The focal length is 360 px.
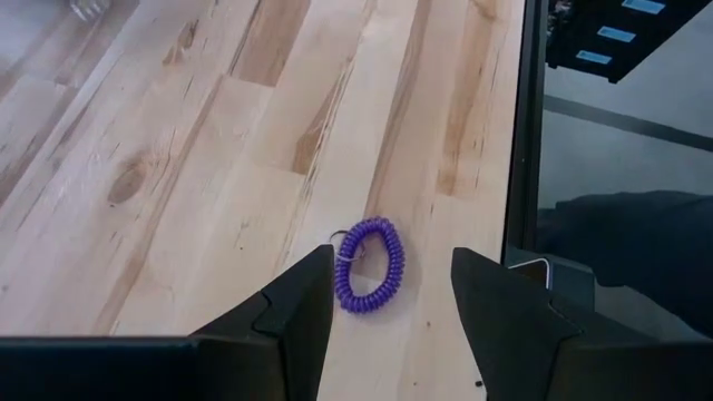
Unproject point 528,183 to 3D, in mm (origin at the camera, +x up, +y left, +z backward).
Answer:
(15, -122, -258)

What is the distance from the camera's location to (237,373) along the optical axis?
0.043m

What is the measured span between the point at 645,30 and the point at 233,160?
53.3 cm

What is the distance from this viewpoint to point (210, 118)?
25.6 centimetres

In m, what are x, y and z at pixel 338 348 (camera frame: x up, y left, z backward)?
(-0.084, 0.012, -0.208)

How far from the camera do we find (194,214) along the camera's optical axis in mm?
230

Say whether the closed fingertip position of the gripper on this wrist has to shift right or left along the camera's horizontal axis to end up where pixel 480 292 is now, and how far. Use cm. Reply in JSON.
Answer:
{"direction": "right", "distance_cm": 1.9}

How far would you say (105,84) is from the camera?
0.853ft

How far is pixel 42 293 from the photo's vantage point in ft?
0.677

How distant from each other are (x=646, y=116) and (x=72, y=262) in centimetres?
182.6

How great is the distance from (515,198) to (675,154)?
5.180ft

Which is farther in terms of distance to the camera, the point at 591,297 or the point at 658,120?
the point at 658,120

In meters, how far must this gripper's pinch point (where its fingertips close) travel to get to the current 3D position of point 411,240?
0.128

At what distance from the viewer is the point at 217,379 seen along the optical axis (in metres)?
0.038

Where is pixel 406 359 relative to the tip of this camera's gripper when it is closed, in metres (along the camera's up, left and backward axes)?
(-0.072, -0.017, -0.100)

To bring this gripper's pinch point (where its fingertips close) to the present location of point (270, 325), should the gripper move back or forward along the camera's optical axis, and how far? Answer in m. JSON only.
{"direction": "back", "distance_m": 0.048}

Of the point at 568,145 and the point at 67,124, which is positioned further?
the point at 568,145

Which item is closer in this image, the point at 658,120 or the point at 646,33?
the point at 646,33

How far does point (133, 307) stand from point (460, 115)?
25.4 centimetres

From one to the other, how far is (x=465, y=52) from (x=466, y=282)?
258 mm

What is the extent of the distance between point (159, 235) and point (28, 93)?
0.491 ft

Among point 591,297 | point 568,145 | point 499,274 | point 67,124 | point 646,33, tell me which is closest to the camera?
point 499,274

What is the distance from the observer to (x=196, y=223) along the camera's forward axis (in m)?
0.228

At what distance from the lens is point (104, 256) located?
8.52 inches

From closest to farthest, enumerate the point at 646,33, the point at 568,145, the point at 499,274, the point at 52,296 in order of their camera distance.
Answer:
the point at 499,274
the point at 52,296
the point at 646,33
the point at 568,145

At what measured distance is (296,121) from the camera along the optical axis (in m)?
0.260

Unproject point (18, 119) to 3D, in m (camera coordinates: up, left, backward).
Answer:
(0.057, 0.233, -0.244)
